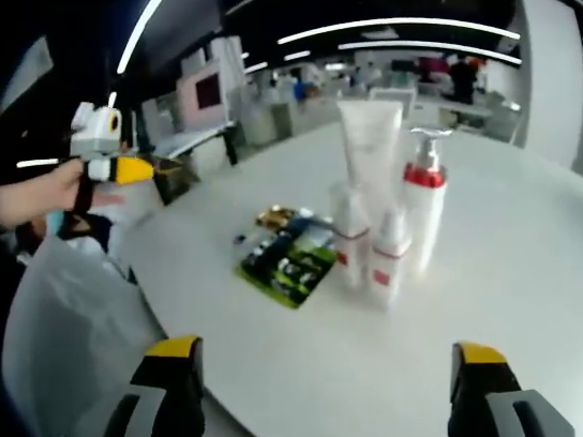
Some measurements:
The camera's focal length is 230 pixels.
In three-dimensional space, how far apart are the pump bottle at (425, 212) and the tall white tube at (369, 148), in millimetres? 79 millimetres
How far away from the viewer does the tall white tube at (369, 148) sit, in millimetres? 196 millimetres
Depth difference? the point at (251, 314) vs. the pump bottle at (425, 212). Give it in millimetres. 56 millimetres
From this vantage point, how far off is the point at (320, 243), in millimetres? 306 millimetres
Which one is closer to the lens, the point at (448, 274) or the point at (146, 279), in this image? the point at (448, 274)
is the point at (227, 289) behind the point at (443, 307) depth-wise
Yes or no? yes
Quick check: how far is the point at (146, 279) from the point at (320, 243), in millimetres? 304 millimetres
What depth does the camera see the point at (370, 75) at, in millimetres? 3023 millimetres
